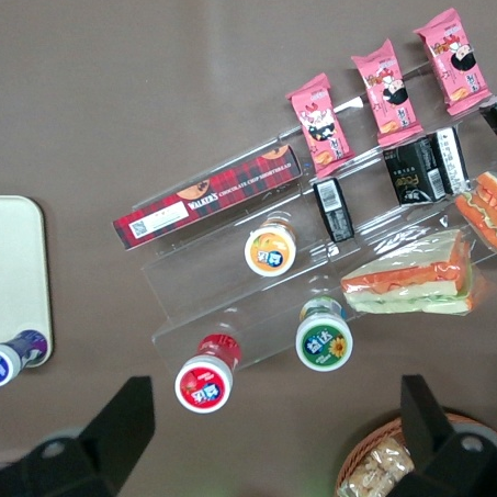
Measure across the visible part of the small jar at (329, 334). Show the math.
Real size ≈ 5.3 cm
Endpoints: (296, 334), (351, 334)
Size in pixels = 351 - 296 = 55 px
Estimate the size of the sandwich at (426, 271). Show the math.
Real size ≈ 12.0 cm
Endpoints: (353, 271), (471, 271)
Size in pixels = 471 - 353 = 118 px
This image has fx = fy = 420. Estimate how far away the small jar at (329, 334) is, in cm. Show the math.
Distance = focal length * real size / size in pixels = 420 * 5.3 / 55 = 40.5 cm
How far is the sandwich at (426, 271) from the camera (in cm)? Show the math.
Distance = focal length * real size / size in pixels = 420 * 12.0 / 118 = 42.7 cm
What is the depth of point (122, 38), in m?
0.593
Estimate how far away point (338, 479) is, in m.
0.619
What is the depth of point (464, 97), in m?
0.534
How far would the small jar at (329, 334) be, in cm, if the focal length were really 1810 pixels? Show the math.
Distance = focal length * real size / size in pixels = 1810 * 5.3 / 55 = 174.4 cm
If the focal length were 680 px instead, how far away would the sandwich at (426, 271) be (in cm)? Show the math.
Distance = focal length * real size / size in pixels = 680 * 12.0 / 118 = 69.2 cm
